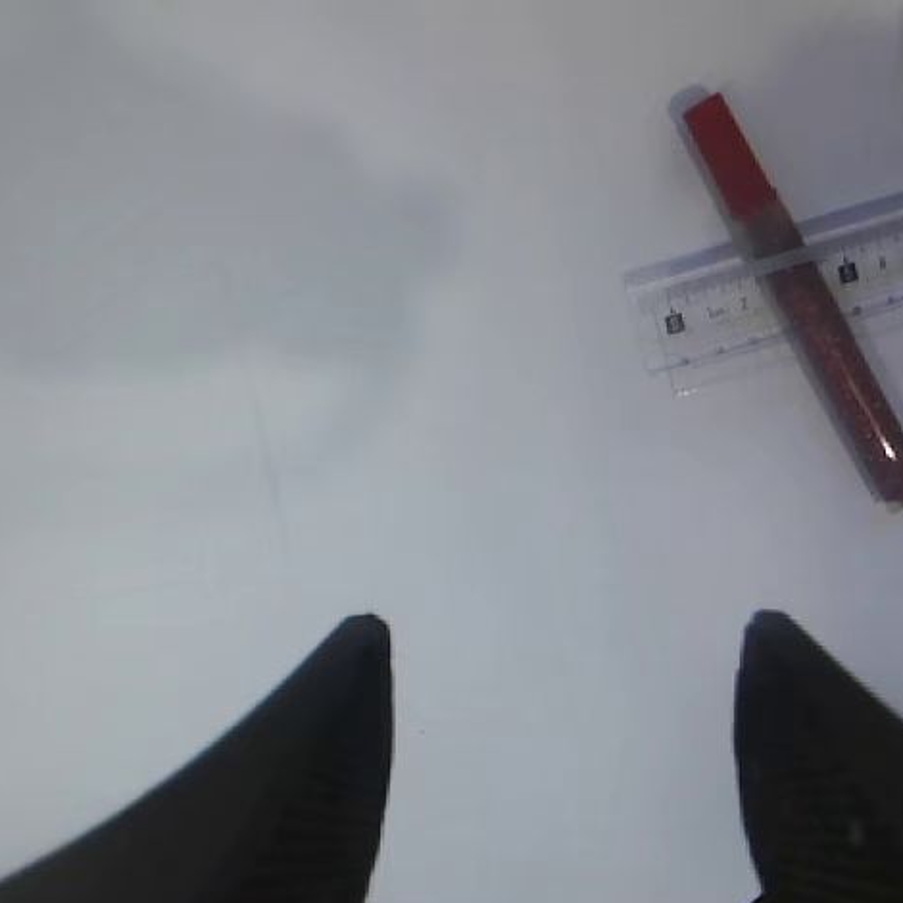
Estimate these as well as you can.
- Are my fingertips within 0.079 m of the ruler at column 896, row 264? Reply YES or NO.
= NO
